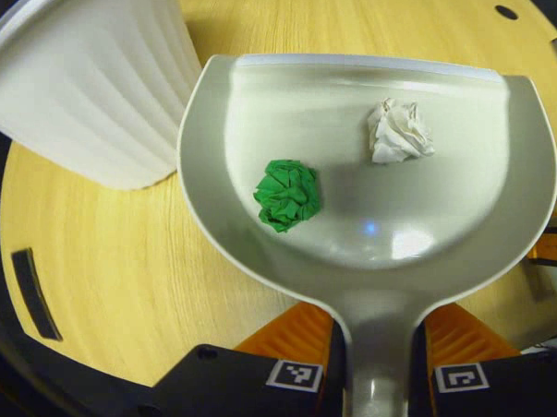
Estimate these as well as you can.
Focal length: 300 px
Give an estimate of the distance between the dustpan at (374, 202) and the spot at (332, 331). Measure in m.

0.084m

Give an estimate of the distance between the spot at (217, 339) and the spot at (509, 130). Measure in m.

0.301m

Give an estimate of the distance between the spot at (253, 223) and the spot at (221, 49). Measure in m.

0.282m

